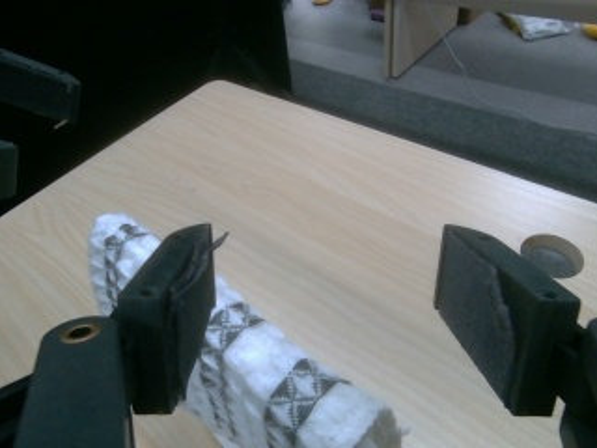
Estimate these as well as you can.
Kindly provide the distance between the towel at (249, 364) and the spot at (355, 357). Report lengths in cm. Approximately 21.6 cm.
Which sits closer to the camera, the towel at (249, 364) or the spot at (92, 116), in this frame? The towel at (249, 364) is nearer the lens.
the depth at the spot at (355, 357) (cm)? It's roughly 32.1 cm from the lens.
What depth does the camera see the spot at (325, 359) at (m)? It's about 0.324 m away.
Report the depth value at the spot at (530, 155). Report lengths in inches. 52.5 in.
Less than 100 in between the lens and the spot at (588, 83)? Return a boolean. True
